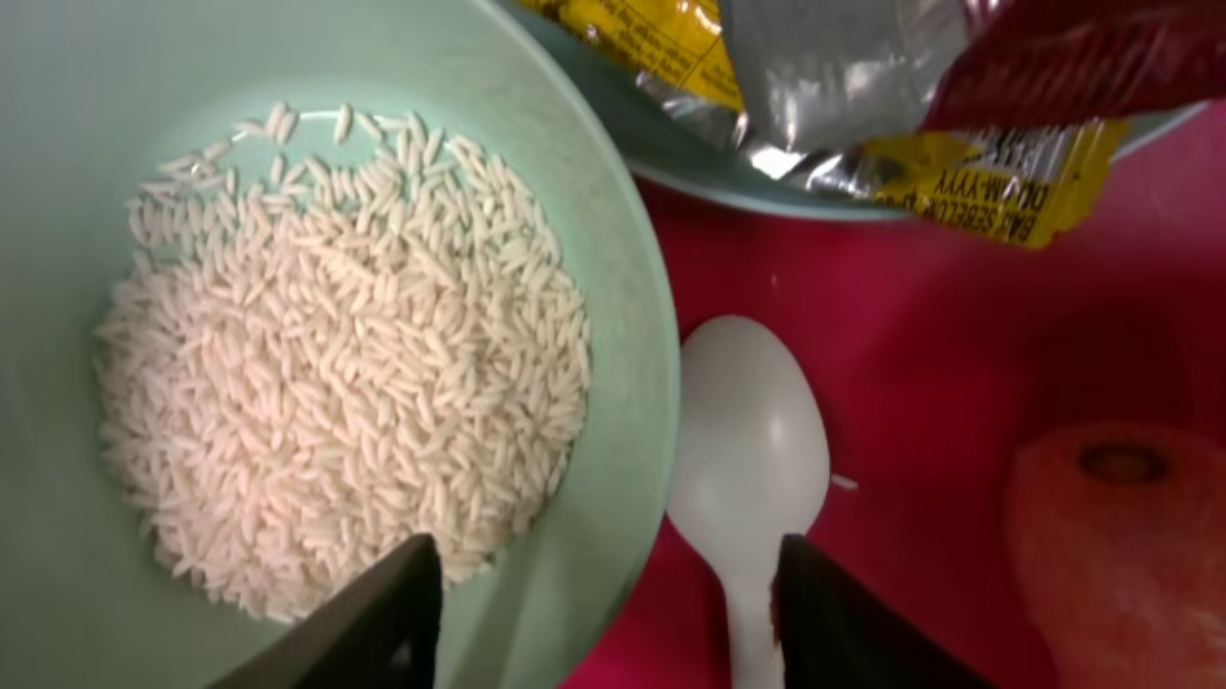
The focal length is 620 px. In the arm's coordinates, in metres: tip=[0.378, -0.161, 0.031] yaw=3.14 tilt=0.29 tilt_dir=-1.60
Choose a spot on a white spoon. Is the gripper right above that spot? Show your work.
White spoon: at (751, 475)
Going straight down, the gripper lands at: (607, 566)
Offset right in the picture ≈ 0.028 m
Offset up in the picture ≈ 0.004 m
Picture right, in the arm's axes = (cos(yaw), sin(yaw)) = (cos(3.14), sin(3.14)) = (-1.000, 0.002)
Picture up, in the arm's axes = (-sin(yaw), cos(yaw)) = (-0.002, -1.000)
Move = offset right × picture right + offset up × picture up = 0.028 × (-1.000, 0.002) + 0.004 × (-0.002, -1.000) = (-0.028, -0.004) m
New position = tip + move = (0.378, -0.161) + (-0.028, -0.004) = (0.350, -0.165) m
Length of the move = √((-0.028)² + (-0.004)²) = 0.028 m
Lined up (within 0.02 m)? 0.028 ≥ 0.02, so no
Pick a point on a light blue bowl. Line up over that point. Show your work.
Light blue bowl: at (135, 75)
Going straight down, the gripper lands at: (607, 566)
Offset right in the picture ≈ -0.071 m
Offset up in the picture ≈ 0.074 m
Picture right, in the arm's axes = (cos(yaw), sin(yaw)) = (cos(3.14), sin(3.14)) = (-1.000, 0.002)
Picture up, in the arm's axes = (-sin(yaw), cos(yaw)) = (-0.002, -1.000)
Move = offset right × picture right + offset up × picture up = -0.071 × (-1.000, 0.002) + 0.074 × (-0.002, -1.000) = (0.071, -0.074) m
New position = tip + move = (0.378, -0.161) + (0.071, -0.074) = (0.449, -0.235) m
Length of the move = √(0.071² + (-0.074)²) = 0.103 m
Lined up already (within 0.02 m)? 0.103 ≥ 0.02, so no
